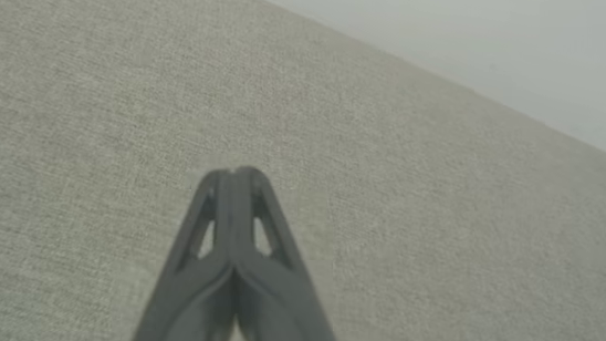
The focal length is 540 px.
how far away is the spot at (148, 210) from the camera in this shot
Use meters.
about 0.218 m

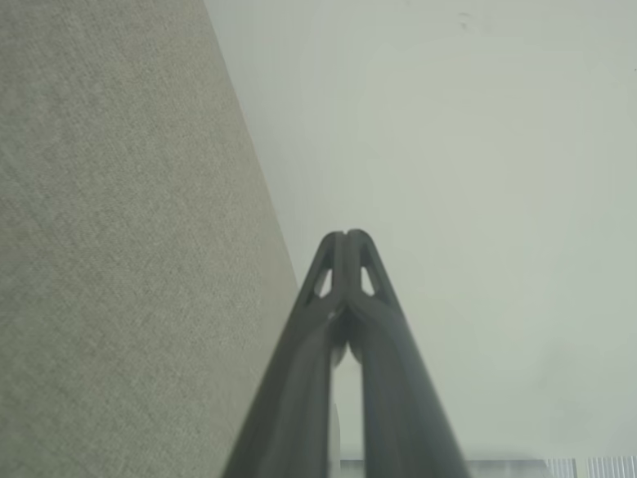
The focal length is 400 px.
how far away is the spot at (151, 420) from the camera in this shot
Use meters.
about 0.224 m

